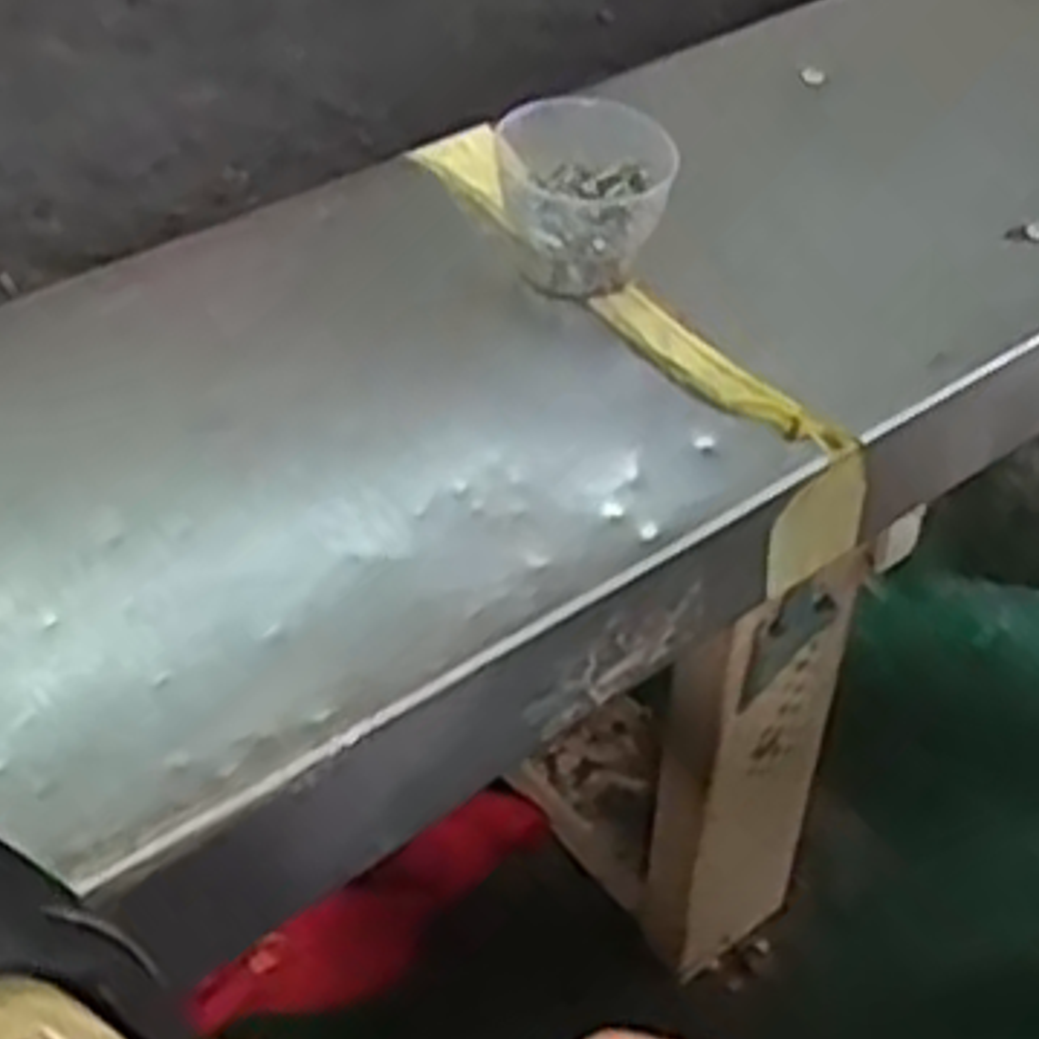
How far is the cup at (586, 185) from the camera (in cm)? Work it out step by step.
Opposite edges: (584, 95), (584, 302)
Physical size ≈ 7.4 cm
Size in the image = 302 − 95 = 207 px
Focal length ≈ 1660 px
Distance from the camera = focal length × physical size ÷ size in the image = 1660 × 7.4 ÷ 207 = 59.3 cm
